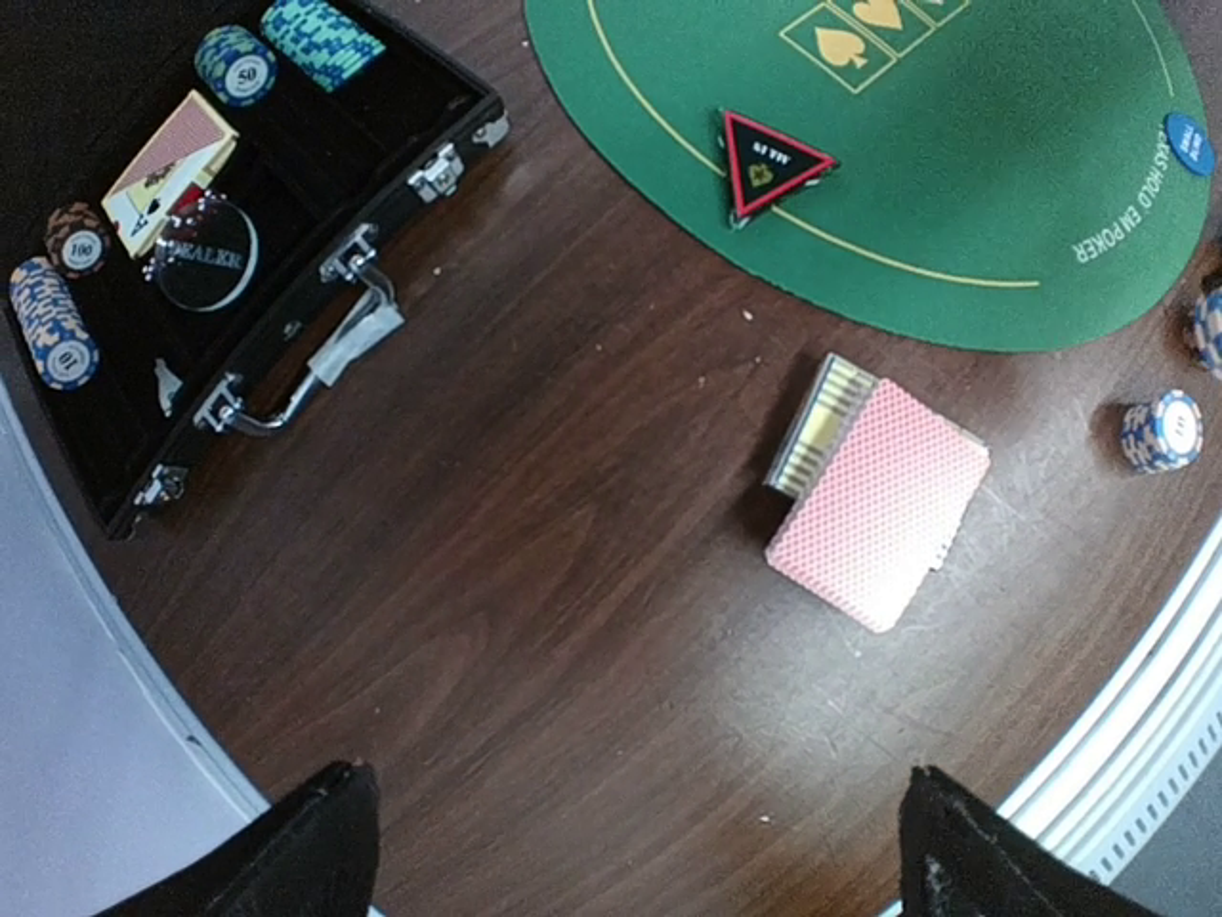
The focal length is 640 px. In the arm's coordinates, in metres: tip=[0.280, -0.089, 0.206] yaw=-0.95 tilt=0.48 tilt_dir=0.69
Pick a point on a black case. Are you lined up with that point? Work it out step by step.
Black case: at (329, 170)
Going straight down, the gripper lands at: (650, 616)
Offset right in the image ≈ -0.161 m
Offset up in the image ≈ 0.217 m
Image right, in the arm's axes = (cos(yaw), sin(yaw)) = (cos(-0.95), sin(-0.95)) = (0.582, -0.813)
Image up, in the arm's axes = (-sin(yaw), cos(yaw)) = (0.813, 0.582)
Move = offset right × image right + offset up × image up = -0.161 × (0.582, -0.813) + 0.217 × (0.813, 0.582) = (0.083, 0.257) m
New position = tip + move = (0.280, -0.089) + (0.083, 0.257) = (0.363, 0.168) m
Distance to move = √(0.083² + 0.257²) = 0.270 m
Lined up (within 0.02 m)? 0.270 ≥ 0.02, so no
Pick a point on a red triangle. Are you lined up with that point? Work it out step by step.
Red triangle: at (804, 161)
Going straight down, the gripper lands at: (650, 616)
Offset right in the image ≈ 0.076 m
Offset up in the image ≈ 0.218 m
Image right, in the arm's axes = (cos(yaw), sin(yaw)) = (cos(-0.95), sin(-0.95)) = (0.582, -0.813)
Image up, in the arm's axes = (-sin(yaw), cos(yaw)) = (0.813, 0.582)
Move = offset right × image right + offset up × image up = 0.076 × (0.582, -0.813) + 0.218 × (0.813, 0.582) = (0.221, 0.065) m
New position = tip + move = (0.280, -0.089) + (0.221, 0.065) = (0.501, -0.024) m
Distance to move = √(0.221² + 0.065²) = 0.230 m
Lined up (within 0.02 m)? 0.230 ≥ 0.02, so no
